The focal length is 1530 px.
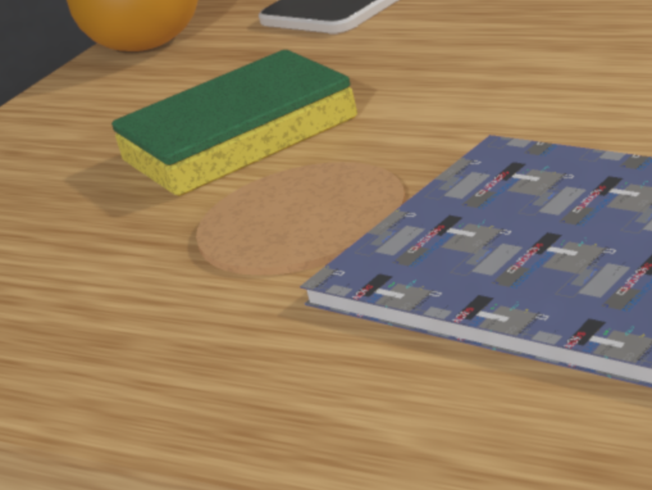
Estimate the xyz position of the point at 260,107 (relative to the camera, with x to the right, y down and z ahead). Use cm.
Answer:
(-3.4, -7.1, 79.0)

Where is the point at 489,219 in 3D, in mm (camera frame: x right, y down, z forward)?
(71, -11, 660)

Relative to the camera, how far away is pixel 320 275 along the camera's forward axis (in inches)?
25.63

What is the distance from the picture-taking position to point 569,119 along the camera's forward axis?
752mm

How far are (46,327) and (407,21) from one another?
1.115 feet

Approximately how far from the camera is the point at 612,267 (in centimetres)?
60.3

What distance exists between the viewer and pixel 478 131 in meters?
0.764

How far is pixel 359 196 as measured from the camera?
0.720m

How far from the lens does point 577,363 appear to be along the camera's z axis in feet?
1.850

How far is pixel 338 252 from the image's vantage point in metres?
0.678

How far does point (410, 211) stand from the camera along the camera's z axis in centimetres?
68.4

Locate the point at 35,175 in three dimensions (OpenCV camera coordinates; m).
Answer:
(-0.157, -0.038, 0.840)

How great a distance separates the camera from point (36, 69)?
1.150m
